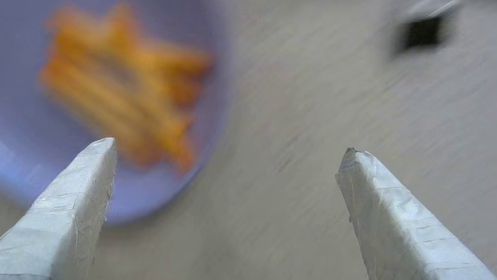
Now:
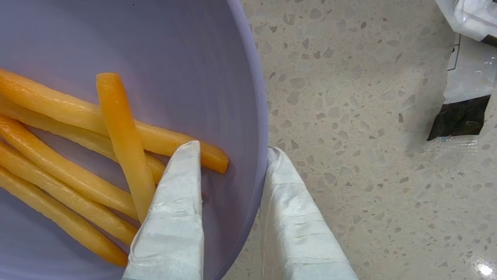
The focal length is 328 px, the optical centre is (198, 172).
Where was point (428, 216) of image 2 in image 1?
[404, 123]
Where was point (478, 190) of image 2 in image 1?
[446, 100]
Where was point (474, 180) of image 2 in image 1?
[442, 90]
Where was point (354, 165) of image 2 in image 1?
[338, 76]
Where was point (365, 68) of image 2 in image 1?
out of view
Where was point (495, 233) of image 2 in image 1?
[466, 142]
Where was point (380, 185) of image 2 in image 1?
[360, 95]
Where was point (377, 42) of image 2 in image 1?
out of view
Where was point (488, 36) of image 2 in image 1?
out of view
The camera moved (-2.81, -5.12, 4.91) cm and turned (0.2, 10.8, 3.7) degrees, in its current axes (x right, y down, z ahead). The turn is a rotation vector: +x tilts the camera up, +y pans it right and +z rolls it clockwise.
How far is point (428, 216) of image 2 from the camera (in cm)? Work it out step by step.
In image 1: (404, 123)
Lens distortion: small
Corrected for the turn = (404, 123) rotated by (-0.2, -10.8, -3.7) degrees = (323, 118)
Shift in x = 323 - 428 = -105 px
Pixels from centre = 323 - 198 = 125 px
Depth = (focal length * move right - pixels from centre * move ahead) / shift = (328 * (-2.81) - 125 * 4.91) / (-105) = (-921.68 - 613.75) / (-105) = -1535.43 / (-105) = 14.6 cm
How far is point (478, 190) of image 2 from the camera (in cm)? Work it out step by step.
In image 1: (446, 100)
Lens distortion: small
Corrected for the turn = (446, 100) rotated by (-0.2, -10.8, -3.7) degrees = (356, 97)
Shift in x = 356 - 478 = -122 px
Pixels from centre = 356 - 198 = 158 px
Depth = (focal length * move right - pixels from centre * move ahead) / shift = (328 * (-2.81) - 158 * 4.91) / (-122) = (-921.68 - 775.78) / (-122) = -1697.46 / (-122) = 13.9 cm
